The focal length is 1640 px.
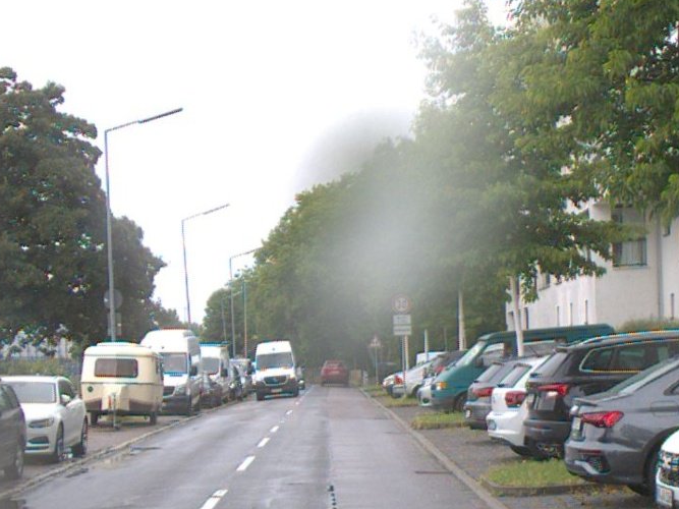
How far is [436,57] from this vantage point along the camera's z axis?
37.2m

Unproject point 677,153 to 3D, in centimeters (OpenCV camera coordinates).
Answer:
(374, -107, 1826)

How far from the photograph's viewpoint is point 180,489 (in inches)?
882

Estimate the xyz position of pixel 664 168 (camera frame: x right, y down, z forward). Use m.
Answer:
(3.53, -0.88, 17.92)

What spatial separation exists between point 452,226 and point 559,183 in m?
3.82

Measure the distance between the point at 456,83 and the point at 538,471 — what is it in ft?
57.7

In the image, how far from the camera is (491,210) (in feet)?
112

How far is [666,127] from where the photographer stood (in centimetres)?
1759

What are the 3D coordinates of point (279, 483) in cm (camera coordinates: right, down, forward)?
(-84, 302, 2261)

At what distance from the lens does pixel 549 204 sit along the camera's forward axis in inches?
1399

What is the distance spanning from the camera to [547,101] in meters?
17.9

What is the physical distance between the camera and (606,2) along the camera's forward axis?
19942 millimetres

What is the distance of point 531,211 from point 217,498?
17291 mm

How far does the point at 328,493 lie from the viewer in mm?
20316

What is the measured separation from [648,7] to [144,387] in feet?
94.7

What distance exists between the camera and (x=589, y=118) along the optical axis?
59.4 ft
